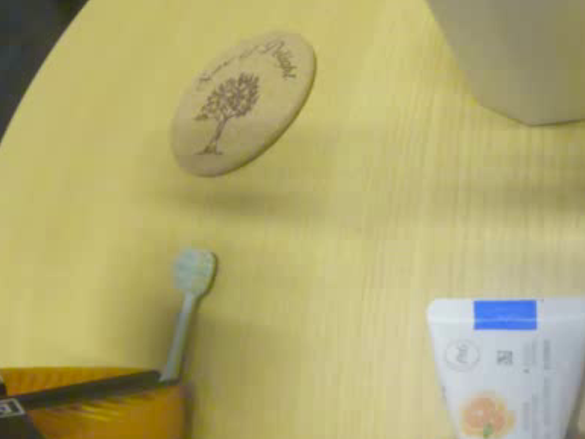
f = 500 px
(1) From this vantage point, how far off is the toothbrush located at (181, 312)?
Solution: 8.7 inches
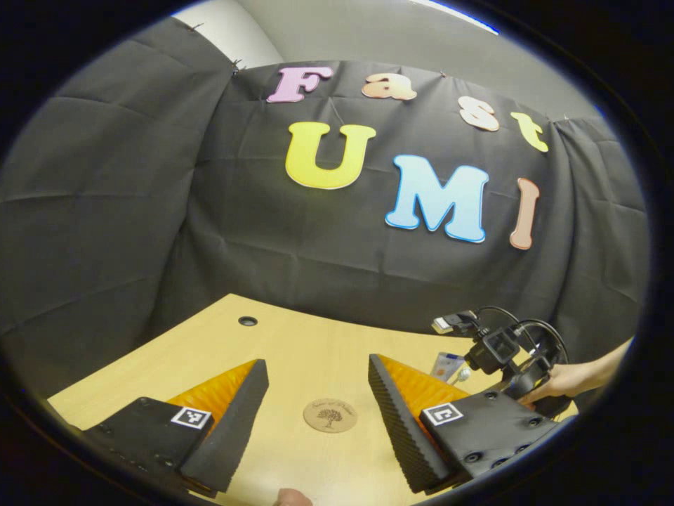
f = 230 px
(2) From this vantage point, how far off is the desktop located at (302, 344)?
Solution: 23.8 inches
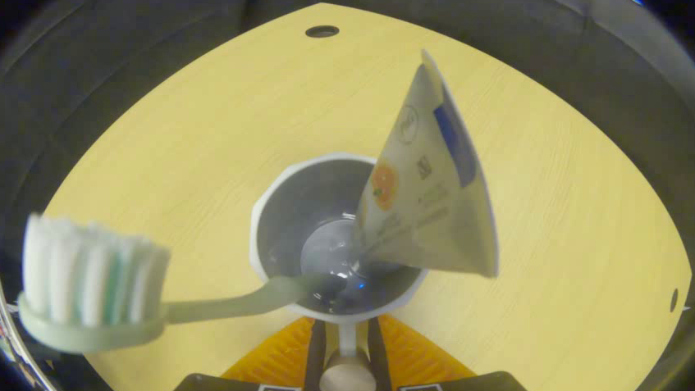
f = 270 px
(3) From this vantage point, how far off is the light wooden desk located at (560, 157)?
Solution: 9.2 inches
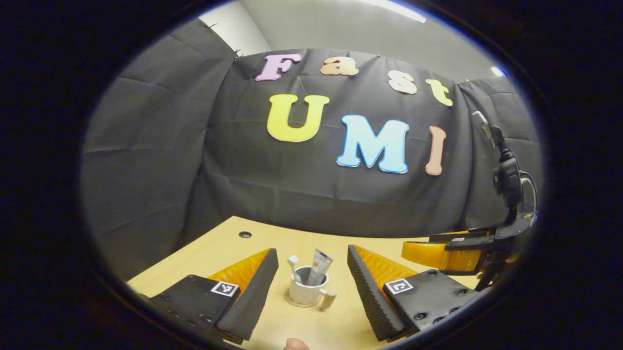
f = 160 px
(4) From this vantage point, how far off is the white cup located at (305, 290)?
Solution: 11.2 inches
